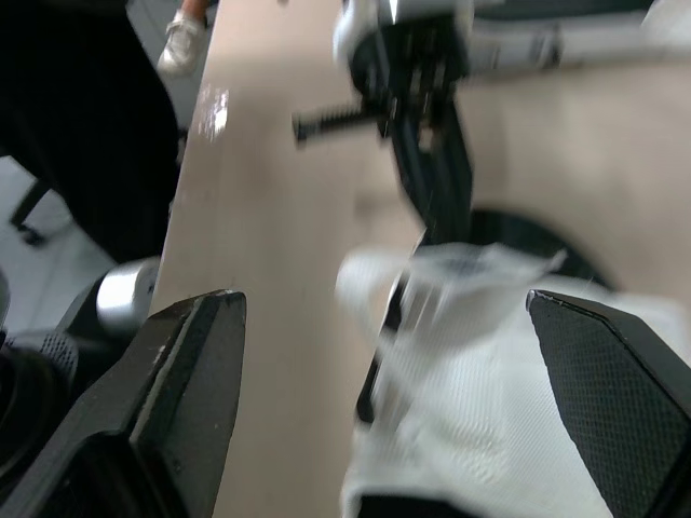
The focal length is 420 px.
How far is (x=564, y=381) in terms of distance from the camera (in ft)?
0.291

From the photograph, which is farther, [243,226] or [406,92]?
[243,226]

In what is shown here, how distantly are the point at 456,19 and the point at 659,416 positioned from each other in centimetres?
17.0

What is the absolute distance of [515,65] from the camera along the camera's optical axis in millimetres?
287

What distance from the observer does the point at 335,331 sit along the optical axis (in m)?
0.206

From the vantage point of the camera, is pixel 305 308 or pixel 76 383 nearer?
pixel 305 308

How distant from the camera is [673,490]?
62 mm

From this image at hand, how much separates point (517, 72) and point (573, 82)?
37mm

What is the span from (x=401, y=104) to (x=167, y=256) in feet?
0.529

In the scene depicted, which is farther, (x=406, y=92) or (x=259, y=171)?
(x=259, y=171)

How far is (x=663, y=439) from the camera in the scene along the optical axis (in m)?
0.061

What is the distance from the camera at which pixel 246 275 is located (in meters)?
0.234

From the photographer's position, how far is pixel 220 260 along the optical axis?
0.793 feet

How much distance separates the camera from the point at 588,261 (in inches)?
8.11

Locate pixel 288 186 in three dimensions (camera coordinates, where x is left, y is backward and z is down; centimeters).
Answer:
(3.6, -26.3, -4.7)

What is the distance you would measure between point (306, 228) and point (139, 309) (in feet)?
0.633

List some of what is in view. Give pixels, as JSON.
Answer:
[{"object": "blurred white strap", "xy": [475, 433]}]

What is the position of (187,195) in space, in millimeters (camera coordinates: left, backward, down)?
(103, -275, -43)
